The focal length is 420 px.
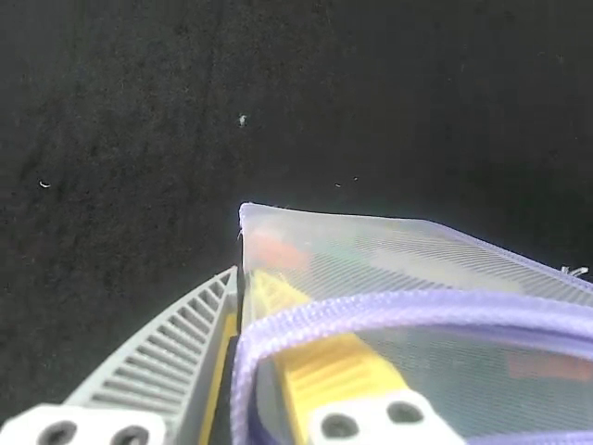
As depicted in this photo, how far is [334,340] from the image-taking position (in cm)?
9.4

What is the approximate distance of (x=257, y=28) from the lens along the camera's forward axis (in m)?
0.276

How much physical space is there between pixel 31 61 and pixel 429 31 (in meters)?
0.263

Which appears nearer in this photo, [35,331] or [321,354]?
[321,354]

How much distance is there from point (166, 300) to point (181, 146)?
0.320 feet

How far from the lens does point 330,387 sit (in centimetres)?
8.2

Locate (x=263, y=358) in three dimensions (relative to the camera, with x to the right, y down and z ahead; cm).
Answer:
(-0.5, 3.1, 9.1)

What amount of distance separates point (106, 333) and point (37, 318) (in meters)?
0.045

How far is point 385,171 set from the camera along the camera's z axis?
0.272 meters

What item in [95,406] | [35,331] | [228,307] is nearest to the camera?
[95,406]

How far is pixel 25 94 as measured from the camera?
0.906ft

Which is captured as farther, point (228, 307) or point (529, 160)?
point (529, 160)

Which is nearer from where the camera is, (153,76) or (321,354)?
(321,354)

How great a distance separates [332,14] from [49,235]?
0.753 ft

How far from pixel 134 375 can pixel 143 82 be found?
23.3 cm

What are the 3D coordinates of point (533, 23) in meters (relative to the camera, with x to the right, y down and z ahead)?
(0.164, -0.128, 0.280)

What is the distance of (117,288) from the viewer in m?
0.265

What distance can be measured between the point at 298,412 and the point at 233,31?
25.7 cm

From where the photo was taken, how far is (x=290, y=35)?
0.899 feet

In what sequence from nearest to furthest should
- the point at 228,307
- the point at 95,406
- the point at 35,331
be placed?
the point at 95,406
the point at 228,307
the point at 35,331

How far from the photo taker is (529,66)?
278 millimetres

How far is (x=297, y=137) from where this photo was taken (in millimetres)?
269

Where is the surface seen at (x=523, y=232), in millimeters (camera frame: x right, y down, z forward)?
(151, 10, 270)
